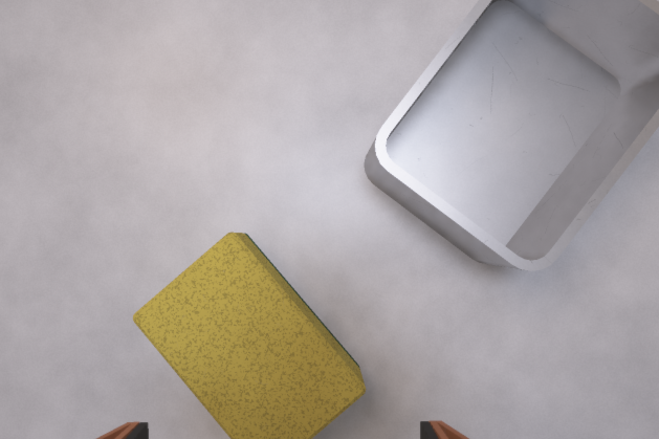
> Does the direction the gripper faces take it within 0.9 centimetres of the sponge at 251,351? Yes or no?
No.
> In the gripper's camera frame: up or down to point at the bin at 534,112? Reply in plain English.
Up in the wrist-cam view.
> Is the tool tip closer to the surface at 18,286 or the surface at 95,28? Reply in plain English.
The surface at 18,286 is nearer.
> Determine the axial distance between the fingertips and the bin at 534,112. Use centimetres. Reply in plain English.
Around 13.0 centimetres to go.
